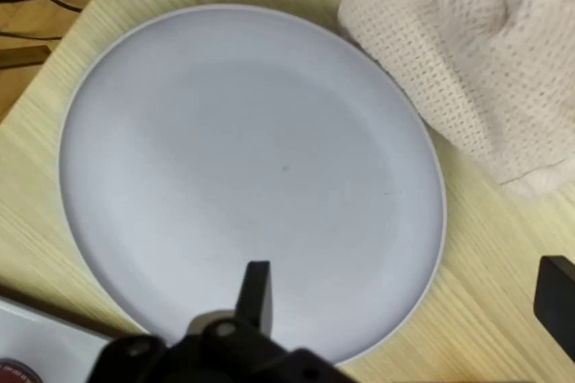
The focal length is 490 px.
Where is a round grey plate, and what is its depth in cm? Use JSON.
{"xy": [253, 154], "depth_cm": 32.1}
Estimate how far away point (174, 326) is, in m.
0.385
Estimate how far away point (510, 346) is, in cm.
34.8
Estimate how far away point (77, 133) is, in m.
0.335
